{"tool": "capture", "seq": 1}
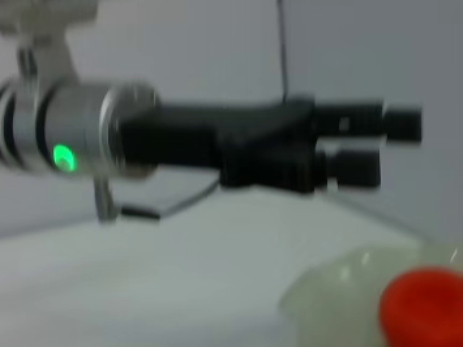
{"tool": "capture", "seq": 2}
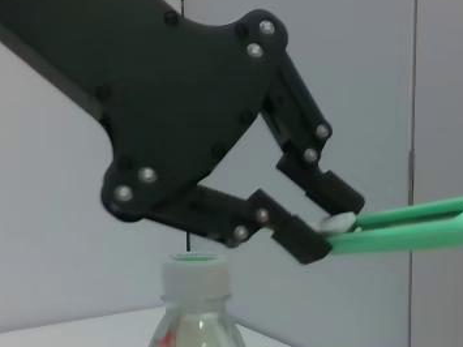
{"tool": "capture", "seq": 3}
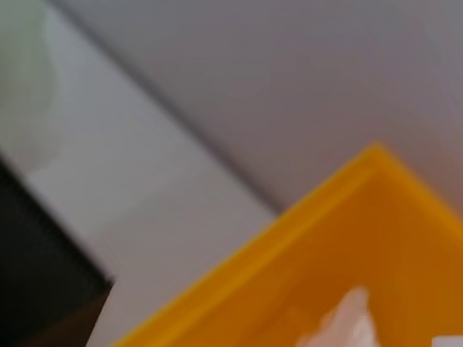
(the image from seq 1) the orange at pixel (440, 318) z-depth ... 52.4cm
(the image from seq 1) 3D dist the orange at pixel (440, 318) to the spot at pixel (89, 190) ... 52.3cm
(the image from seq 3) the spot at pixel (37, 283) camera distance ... 31.0cm
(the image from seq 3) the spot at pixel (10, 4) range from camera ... 44.7cm
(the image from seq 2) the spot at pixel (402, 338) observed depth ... 67.2cm
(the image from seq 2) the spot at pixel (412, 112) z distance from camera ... 64.5cm
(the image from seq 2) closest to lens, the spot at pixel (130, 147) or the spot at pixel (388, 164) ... The spot at pixel (130, 147)
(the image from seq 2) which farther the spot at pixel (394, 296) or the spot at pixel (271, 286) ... The spot at pixel (271, 286)
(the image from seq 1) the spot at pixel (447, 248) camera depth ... 63.1cm
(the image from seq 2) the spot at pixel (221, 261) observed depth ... 35.9cm
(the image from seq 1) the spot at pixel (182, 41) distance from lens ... 94.0cm
